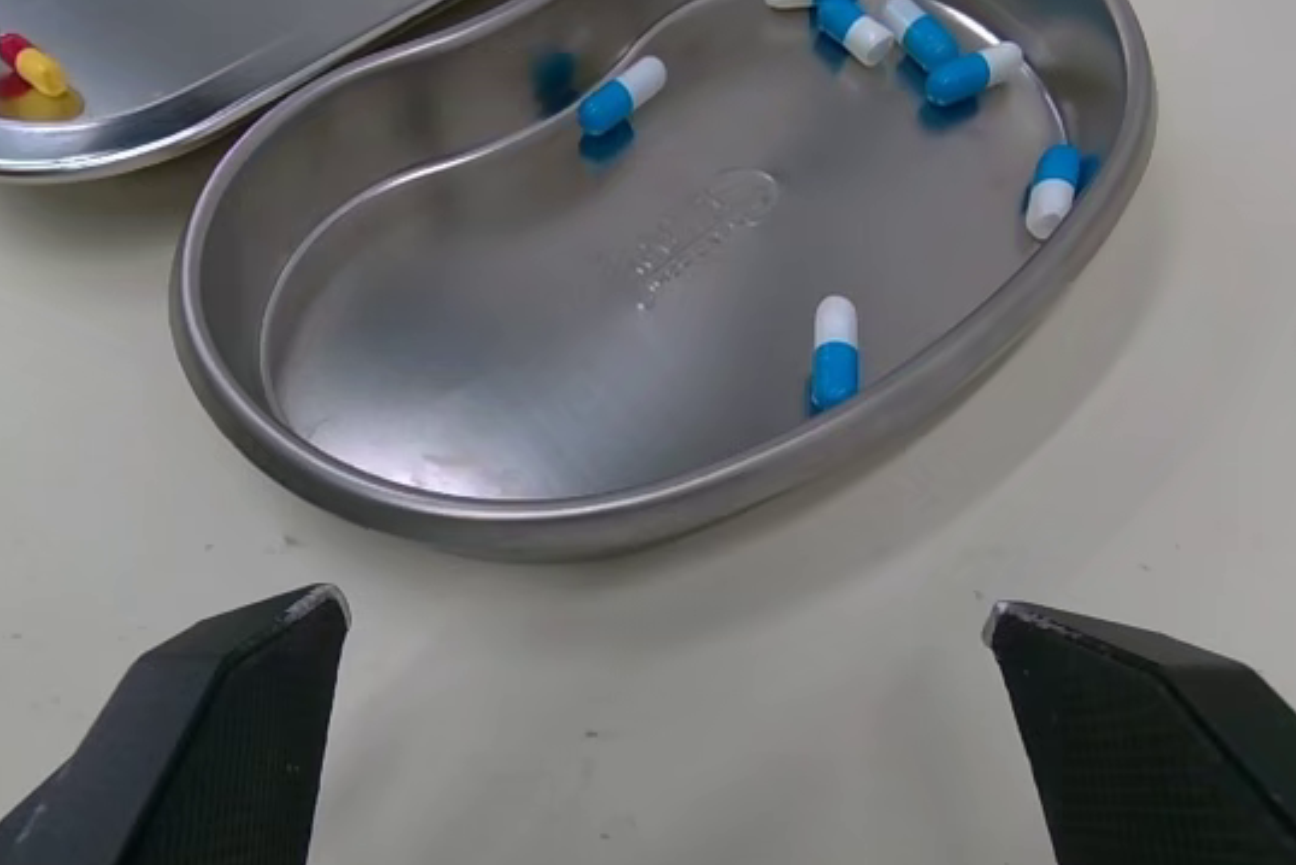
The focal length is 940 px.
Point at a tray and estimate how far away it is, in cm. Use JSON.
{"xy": [507, 338], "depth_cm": 16.8}
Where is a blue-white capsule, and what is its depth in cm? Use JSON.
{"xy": [1058, 174], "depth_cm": 16.7}
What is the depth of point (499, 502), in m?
0.129
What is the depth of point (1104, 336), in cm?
16.3
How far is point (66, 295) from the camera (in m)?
0.181
